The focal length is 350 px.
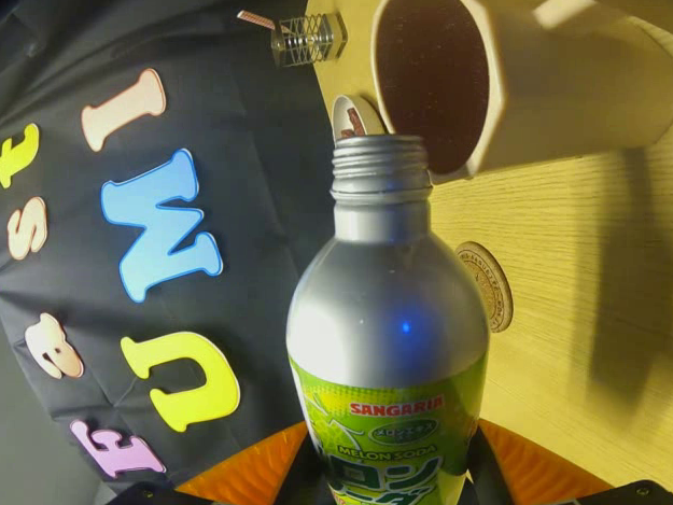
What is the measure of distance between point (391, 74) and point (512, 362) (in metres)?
0.29

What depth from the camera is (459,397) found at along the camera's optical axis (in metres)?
0.09

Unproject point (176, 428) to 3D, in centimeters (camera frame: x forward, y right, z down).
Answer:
(73.9, -44.0, 49.2)

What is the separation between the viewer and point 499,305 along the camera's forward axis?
27.7cm

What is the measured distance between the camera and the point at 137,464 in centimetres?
73.6

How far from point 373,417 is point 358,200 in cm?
6.6

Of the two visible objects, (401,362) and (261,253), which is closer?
(401,362)

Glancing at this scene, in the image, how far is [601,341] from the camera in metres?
0.17

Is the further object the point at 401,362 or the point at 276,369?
the point at 276,369

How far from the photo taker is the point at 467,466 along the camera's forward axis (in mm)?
107

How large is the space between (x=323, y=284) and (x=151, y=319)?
79.2 centimetres

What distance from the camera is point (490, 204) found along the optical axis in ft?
0.82

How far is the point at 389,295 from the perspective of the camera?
0.08 metres

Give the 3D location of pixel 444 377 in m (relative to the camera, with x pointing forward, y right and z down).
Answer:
(0.082, 0.027, 0.037)

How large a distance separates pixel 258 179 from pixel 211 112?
23.3 centimetres

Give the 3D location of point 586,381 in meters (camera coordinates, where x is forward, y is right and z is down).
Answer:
(0.182, 0.168, 0.099)

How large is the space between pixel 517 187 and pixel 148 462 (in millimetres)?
1130

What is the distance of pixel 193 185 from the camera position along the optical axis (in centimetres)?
73.4

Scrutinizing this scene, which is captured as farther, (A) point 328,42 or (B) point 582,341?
(A) point 328,42

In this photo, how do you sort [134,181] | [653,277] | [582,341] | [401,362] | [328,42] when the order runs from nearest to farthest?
[401,362], [653,277], [582,341], [328,42], [134,181]

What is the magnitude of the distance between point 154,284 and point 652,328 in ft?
2.77

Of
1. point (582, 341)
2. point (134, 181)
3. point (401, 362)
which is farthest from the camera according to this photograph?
point (134, 181)

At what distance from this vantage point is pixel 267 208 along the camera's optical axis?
740mm
